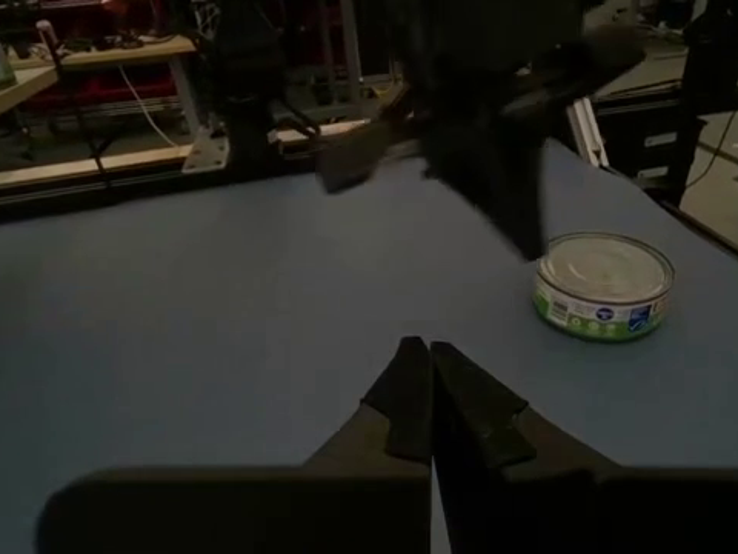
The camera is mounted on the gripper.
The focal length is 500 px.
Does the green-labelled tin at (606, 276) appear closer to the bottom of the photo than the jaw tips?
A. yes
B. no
B.
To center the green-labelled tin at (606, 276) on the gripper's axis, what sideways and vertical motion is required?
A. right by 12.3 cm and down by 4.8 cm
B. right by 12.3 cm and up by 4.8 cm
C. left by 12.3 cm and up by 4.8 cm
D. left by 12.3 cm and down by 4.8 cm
A.
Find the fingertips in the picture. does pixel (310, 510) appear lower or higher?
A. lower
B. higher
A.
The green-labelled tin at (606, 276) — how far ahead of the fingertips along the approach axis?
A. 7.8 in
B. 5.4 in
A.
